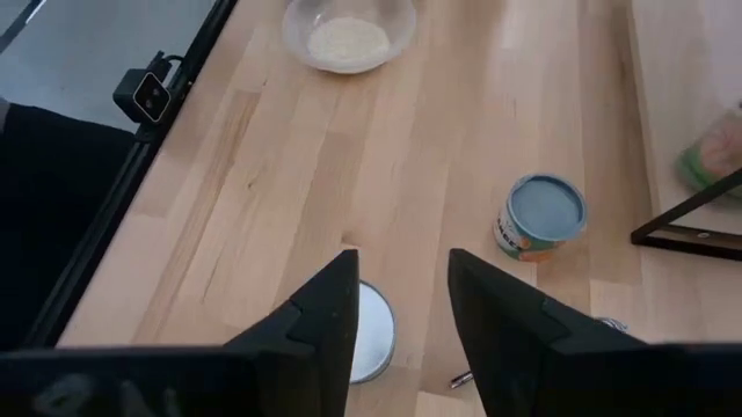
depth of the small can @ <542, 218> - 12.7 inches.
the small can @ <542, 218> span across - 2.3 inches.
